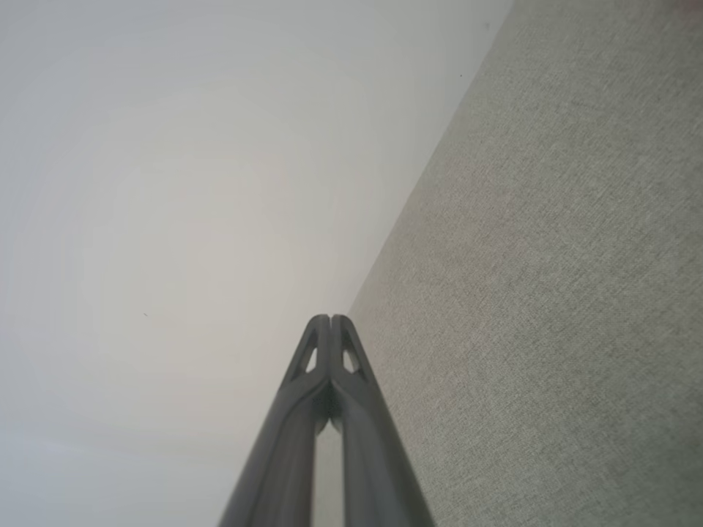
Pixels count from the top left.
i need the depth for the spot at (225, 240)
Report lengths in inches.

22.5 in

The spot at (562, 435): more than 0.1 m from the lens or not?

Yes

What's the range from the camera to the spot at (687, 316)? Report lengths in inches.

5.1 in

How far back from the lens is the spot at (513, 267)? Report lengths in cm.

20.9 cm

